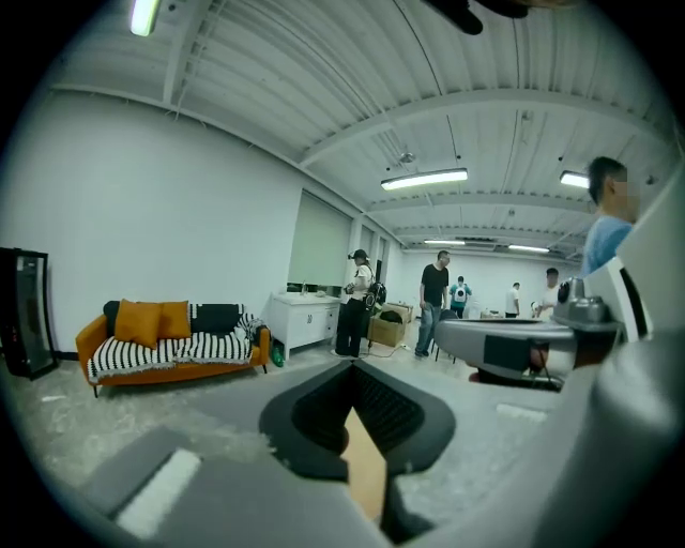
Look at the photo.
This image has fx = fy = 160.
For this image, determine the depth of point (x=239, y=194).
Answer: 4.7 ft
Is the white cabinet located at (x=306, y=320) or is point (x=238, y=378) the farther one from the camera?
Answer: The white cabinet located at (x=306, y=320)
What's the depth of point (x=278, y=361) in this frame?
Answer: 4.9 ft
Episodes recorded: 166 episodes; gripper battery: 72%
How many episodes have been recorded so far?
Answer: 166 episodes
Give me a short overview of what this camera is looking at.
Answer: This is a wide, fisheye view of a large indoor room with pale walls and a ceiling with exposed beams and strip lights. An orange sofa with cushions and a striped cover stands against the left wall, and several people are standing farther back and to the right. Dark gripper jaws are in the foreground at the bottom.
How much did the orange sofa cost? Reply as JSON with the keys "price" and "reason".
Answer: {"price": null, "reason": "The photo doesn't show what the sofa cost."}
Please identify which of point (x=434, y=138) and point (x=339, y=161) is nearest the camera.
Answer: Point (x=434, y=138)
